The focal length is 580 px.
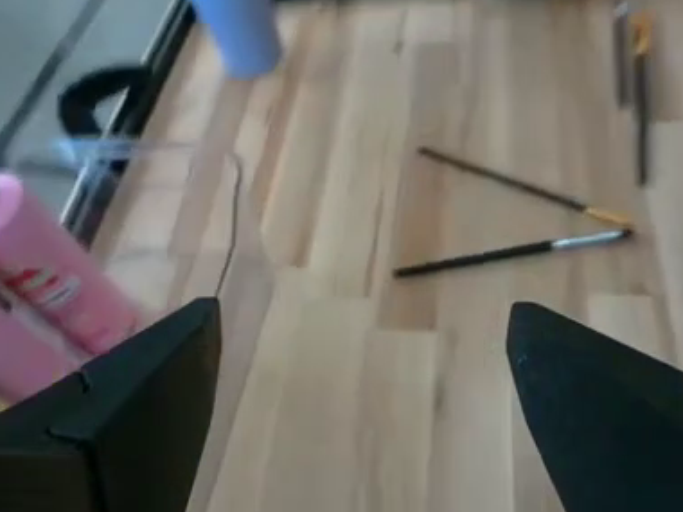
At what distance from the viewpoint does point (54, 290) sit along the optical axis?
1.084 ft

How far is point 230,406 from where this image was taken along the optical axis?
0.36 meters

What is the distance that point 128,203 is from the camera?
47.8cm

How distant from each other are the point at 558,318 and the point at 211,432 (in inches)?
11.60

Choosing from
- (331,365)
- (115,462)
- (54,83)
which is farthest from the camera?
(54,83)

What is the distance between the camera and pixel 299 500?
32.0 centimetres

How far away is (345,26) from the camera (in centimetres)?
56.3

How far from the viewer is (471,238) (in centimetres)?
39.6

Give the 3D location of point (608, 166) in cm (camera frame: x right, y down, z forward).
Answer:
(18.4, -6.2, 40.9)

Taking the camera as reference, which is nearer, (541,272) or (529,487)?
(529,487)

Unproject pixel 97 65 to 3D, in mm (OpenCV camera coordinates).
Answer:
(-962, -751, 2223)

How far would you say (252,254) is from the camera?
0.42 metres

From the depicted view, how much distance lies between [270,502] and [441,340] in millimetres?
135

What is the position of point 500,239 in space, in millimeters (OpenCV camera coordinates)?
(105, -11, 391)

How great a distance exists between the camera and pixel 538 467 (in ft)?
1.01

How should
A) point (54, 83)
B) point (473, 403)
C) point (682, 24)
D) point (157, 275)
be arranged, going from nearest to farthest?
point (473, 403)
point (157, 275)
point (682, 24)
point (54, 83)

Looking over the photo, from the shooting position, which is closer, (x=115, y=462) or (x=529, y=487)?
(x=115, y=462)

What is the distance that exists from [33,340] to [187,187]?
19.6cm

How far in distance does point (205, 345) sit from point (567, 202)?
0.35 m

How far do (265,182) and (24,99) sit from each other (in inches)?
85.35

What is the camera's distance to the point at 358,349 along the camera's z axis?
1.198 feet

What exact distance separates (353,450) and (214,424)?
8.7 cm

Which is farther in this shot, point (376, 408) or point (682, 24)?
point (682, 24)
